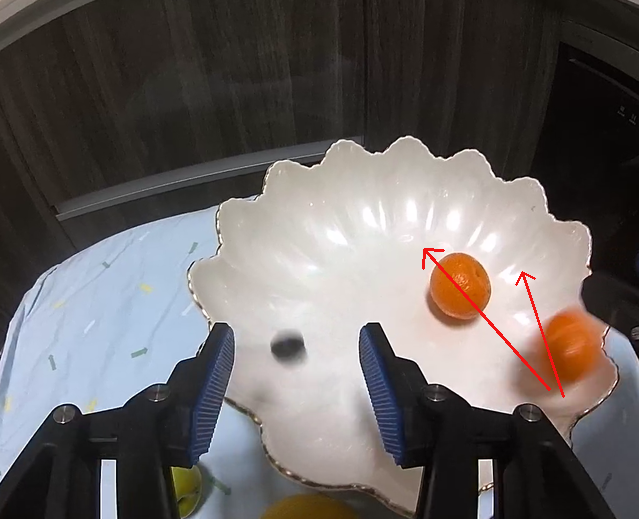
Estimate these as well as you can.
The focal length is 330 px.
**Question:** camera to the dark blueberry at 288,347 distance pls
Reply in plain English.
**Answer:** Maybe 22 cm.

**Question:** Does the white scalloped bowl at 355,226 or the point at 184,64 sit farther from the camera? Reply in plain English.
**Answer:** Looks like the point at 184,64.

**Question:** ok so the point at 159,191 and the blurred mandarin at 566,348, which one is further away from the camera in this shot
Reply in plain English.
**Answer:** Farther: the point at 159,191

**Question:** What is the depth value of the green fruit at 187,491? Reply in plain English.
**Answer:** That's 13 cm.

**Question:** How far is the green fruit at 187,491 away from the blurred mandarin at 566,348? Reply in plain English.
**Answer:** Close to 22 cm.

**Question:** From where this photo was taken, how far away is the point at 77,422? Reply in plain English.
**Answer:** Close to 6 cm.

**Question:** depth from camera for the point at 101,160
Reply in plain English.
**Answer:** I'd estimate 44 cm.

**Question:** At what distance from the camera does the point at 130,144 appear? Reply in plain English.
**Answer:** The depth is 43 cm.

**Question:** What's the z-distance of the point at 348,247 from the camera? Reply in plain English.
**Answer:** Approximately 28 cm.

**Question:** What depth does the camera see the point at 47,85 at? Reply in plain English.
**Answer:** Estimated at 31 cm.

